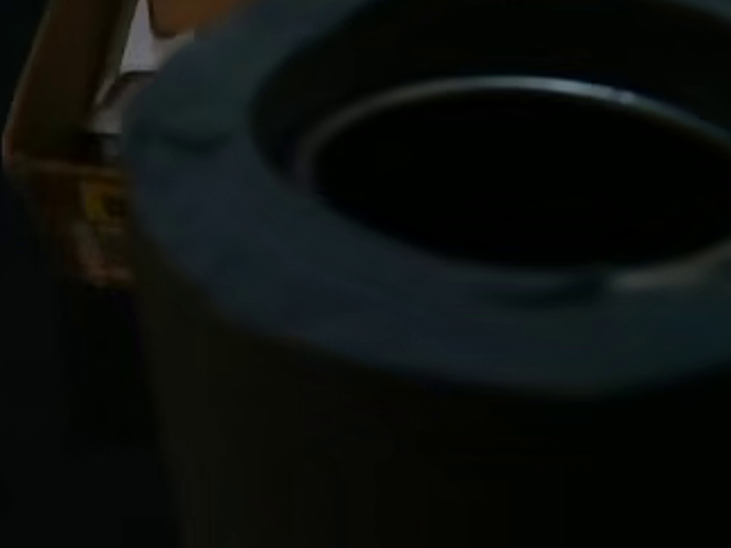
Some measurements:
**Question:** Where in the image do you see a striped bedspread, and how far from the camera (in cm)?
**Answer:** This image doesn't seem to have a striped bedspread in it.

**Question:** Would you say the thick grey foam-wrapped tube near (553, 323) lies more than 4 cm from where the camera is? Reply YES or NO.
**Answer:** YES

